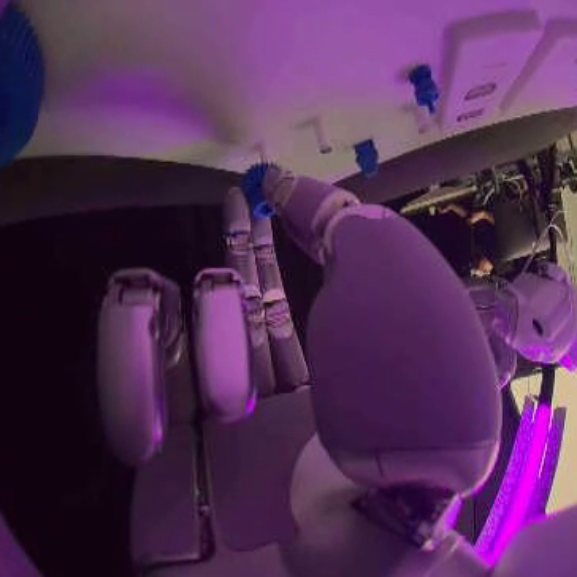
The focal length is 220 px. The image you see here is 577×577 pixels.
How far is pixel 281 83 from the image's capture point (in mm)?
86

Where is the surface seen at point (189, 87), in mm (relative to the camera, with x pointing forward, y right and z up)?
(73, -46, 69)

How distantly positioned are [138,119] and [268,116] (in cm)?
7.2

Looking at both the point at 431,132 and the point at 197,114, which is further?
the point at 431,132

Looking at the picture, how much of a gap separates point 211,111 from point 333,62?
65 mm

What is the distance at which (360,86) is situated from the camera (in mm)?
96

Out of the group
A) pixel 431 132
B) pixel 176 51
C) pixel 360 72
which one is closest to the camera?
pixel 176 51

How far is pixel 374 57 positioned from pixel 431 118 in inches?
4.11

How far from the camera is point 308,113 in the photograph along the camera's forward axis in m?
0.116

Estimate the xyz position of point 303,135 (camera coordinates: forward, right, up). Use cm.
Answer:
(14.2, 1.0, 9.0)

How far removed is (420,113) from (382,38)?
0.314ft

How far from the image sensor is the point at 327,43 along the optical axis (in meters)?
0.065

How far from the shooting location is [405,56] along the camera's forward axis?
0.072 meters

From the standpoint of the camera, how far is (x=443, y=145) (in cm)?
20.3

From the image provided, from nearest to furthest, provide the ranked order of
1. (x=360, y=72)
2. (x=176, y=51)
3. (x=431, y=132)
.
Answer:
(x=176, y=51), (x=360, y=72), (x=431, y=132)

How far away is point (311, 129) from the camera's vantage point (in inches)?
5.34

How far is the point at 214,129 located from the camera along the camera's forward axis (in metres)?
0.108

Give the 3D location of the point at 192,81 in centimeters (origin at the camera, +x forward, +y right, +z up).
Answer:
(7.0, -4.3, 6.9)

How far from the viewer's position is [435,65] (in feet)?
0.249

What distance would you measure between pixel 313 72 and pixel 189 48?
5.8cm

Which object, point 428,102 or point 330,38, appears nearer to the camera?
point 330,38

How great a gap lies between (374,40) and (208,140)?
10.4cm

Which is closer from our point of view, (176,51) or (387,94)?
(176,51)
